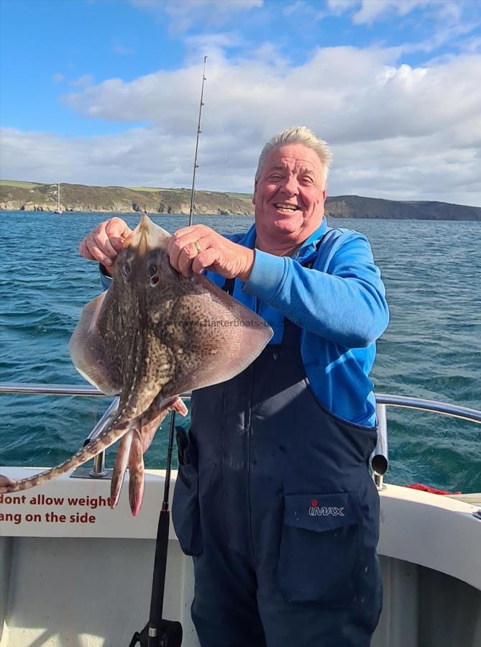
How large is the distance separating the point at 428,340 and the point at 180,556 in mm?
11699

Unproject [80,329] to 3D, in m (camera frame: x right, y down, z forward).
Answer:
(-0.70, 0.03, 2.32)

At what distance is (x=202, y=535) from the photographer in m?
2.47

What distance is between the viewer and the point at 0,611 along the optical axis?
3375 mm

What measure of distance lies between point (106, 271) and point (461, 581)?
270 cm

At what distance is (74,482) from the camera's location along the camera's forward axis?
3.29m

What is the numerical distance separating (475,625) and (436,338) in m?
11.7

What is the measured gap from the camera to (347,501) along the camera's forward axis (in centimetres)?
219

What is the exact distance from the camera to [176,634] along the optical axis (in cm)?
262

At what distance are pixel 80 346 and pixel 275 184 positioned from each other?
1.19m

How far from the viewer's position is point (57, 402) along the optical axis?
902cm

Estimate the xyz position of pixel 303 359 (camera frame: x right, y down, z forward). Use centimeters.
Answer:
(27, 15, 224)

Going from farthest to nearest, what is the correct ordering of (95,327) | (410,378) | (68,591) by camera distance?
1. (410,378)
2. (68,591)
3. (95,327)

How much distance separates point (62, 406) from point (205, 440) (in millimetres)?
7118

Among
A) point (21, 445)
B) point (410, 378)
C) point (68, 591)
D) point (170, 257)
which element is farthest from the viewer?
point (410, 378)

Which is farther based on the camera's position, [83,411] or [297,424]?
[83,411]

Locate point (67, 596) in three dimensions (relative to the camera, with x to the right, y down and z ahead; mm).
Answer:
(-1148, 1808, 3490)

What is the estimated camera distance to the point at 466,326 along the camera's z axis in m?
15.6

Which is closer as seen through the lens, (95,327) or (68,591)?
(95,327)

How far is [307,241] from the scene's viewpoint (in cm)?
247

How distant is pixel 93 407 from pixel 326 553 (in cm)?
672

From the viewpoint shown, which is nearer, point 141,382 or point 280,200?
point 141,382

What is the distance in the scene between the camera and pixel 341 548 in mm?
2180
